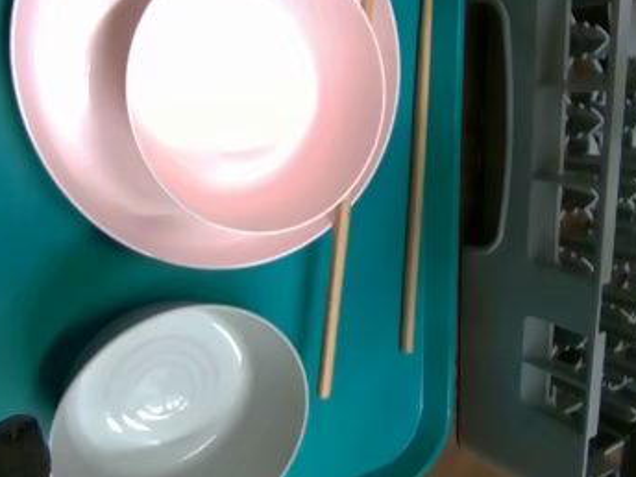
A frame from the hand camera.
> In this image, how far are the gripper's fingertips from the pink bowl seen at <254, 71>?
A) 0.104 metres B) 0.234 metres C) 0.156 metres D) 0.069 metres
B
